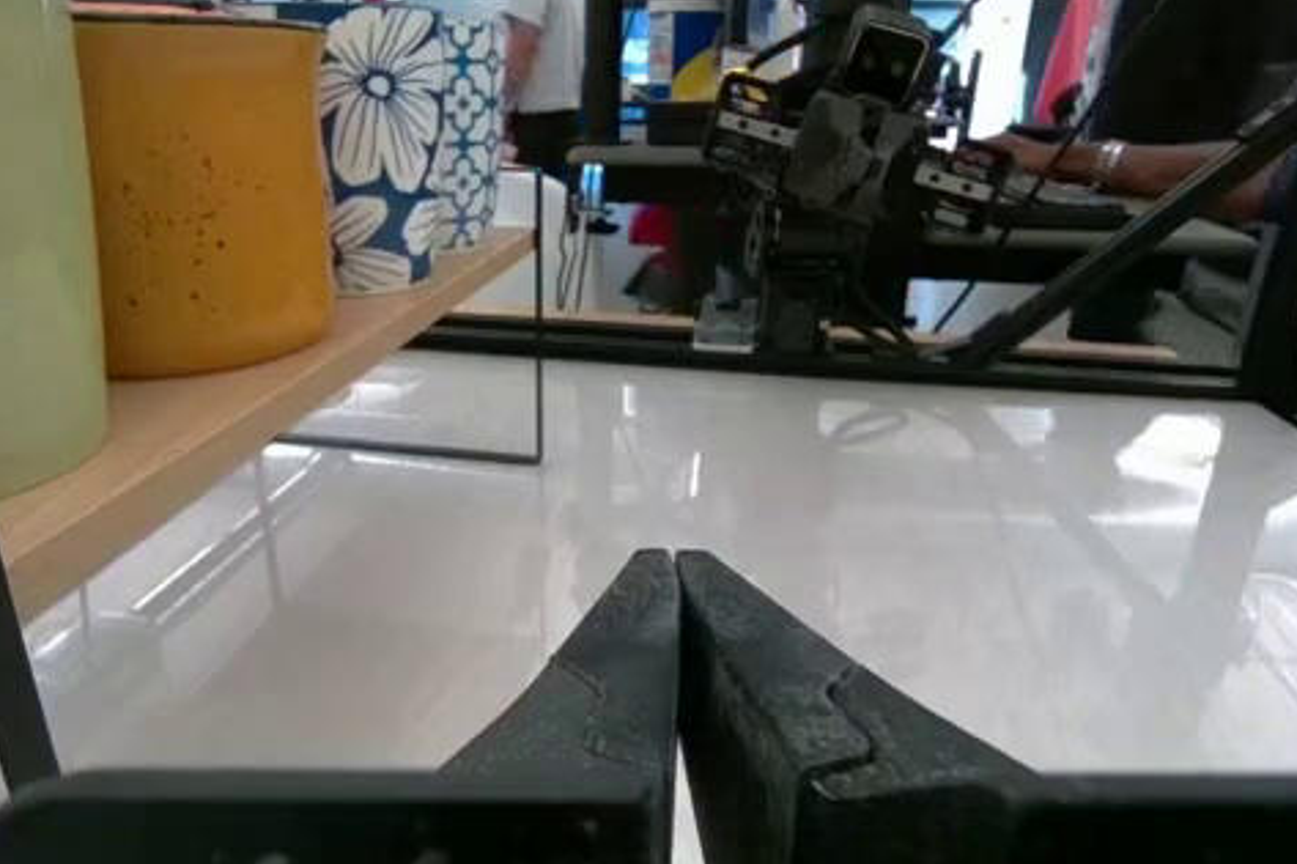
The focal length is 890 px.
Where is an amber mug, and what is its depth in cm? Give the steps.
Location: (215, 259)
Edges: (198, 16), (211, 372)
Apparent size = √((211 - 198)² + (372 - 16)²) = 356 px
Physical size ≈ 9.6 cm
Depth = focal length · physical size / apparent size = 890 · 9.6 / 356 = 24.0 cm
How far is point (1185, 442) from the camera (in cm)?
62.0
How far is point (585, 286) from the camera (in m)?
1.290
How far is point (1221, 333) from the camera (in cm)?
83.2
